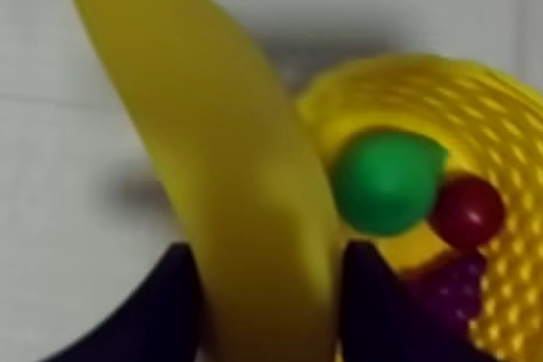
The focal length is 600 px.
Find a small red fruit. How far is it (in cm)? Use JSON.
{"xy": [467, 217], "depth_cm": 34.1}
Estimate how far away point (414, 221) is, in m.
0.330
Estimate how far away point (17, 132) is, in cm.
35.5
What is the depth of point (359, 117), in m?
0.349
